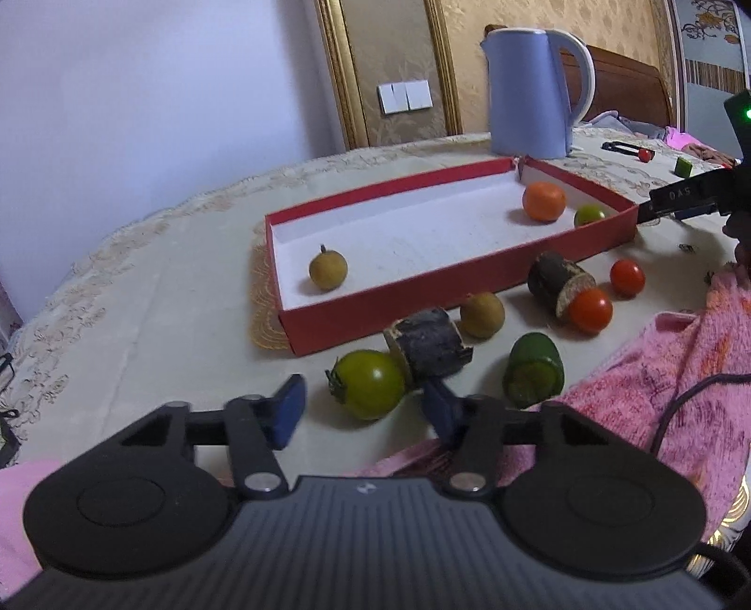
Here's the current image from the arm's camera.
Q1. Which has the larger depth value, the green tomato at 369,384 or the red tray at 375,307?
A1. The red tray.

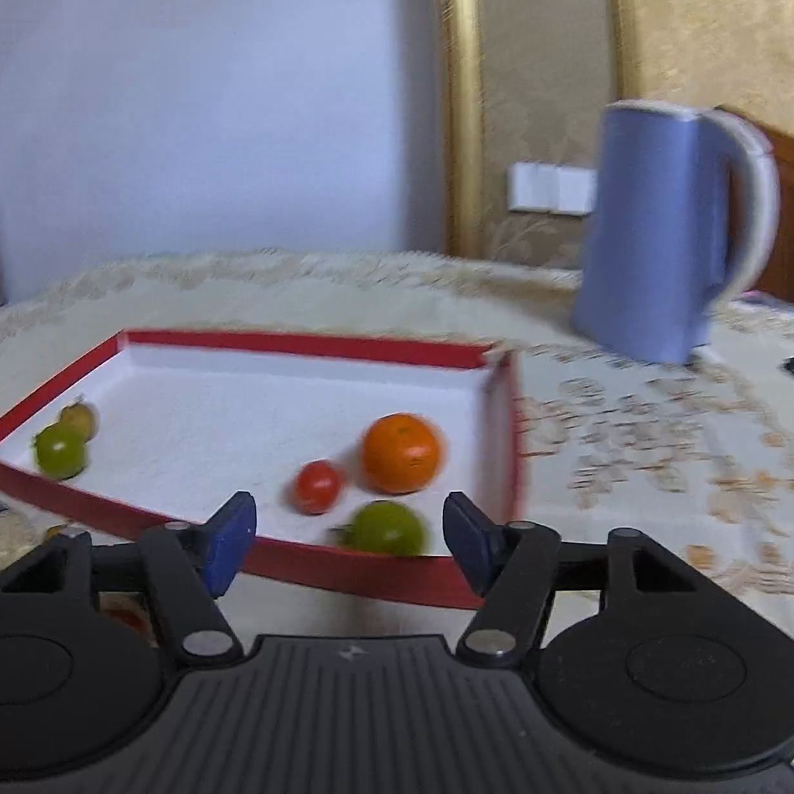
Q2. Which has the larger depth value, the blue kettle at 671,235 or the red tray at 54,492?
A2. The blue kettle.

